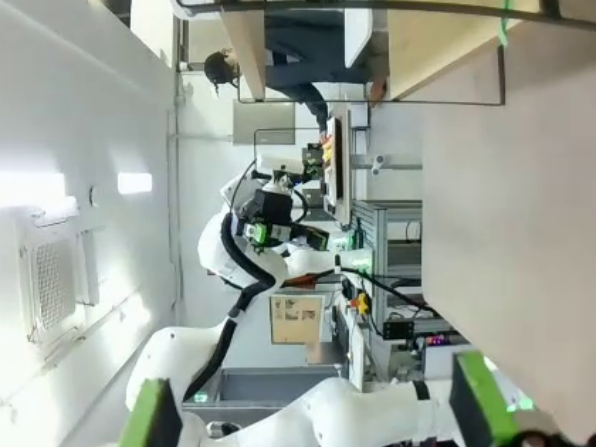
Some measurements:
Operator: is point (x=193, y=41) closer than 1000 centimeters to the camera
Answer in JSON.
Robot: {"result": true}
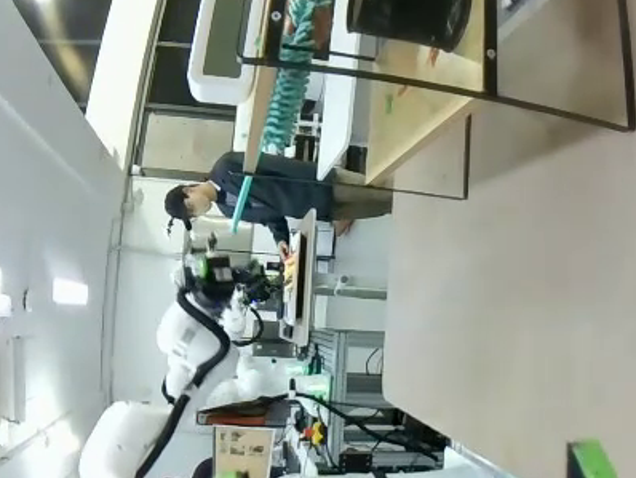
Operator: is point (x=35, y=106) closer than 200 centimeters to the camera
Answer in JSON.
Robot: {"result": false}
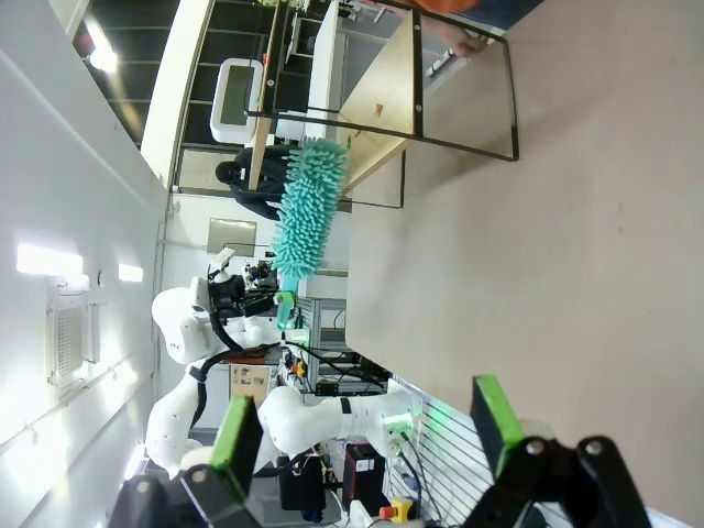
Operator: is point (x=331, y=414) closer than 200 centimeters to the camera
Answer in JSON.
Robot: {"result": true}
